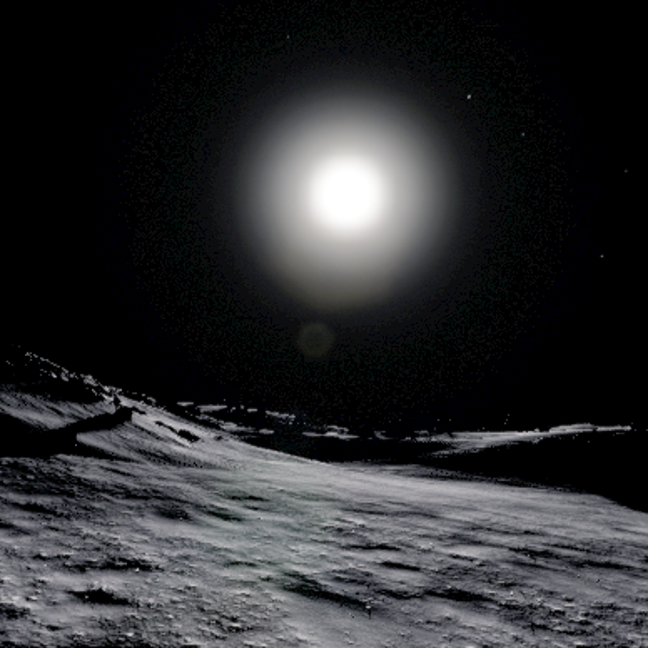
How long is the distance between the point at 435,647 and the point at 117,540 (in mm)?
4510

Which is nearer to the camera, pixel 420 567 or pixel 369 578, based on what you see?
pixel 369 578

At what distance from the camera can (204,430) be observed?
29244mm

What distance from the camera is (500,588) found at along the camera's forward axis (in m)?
6.78

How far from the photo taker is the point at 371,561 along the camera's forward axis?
7.35 metres

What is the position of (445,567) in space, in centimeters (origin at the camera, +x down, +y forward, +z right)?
(365, 749, 176)

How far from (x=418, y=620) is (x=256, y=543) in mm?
3095

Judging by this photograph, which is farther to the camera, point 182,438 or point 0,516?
point 182,438

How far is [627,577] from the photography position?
8.08 metres

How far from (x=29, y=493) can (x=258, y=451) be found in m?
14.7

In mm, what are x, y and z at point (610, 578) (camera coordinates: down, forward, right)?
(3985, 7880, 4348)

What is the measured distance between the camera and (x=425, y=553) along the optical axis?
321 inches

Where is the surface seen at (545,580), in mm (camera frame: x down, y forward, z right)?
(3781, 7397, 3167)

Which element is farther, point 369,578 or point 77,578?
point 369,578

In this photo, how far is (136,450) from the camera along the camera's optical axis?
52.7 ft

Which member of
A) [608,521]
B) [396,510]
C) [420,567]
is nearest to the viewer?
[420,567]

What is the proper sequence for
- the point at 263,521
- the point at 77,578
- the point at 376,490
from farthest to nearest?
the point at 376,490
the point at 263,521
the point at 77,578

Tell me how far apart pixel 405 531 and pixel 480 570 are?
7.66 feet

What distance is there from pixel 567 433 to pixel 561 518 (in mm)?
16868

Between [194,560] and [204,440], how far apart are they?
17386 millimetres

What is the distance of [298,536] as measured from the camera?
845 cm

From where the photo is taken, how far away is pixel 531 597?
6.59 m

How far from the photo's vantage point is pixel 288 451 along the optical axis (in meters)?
28.0
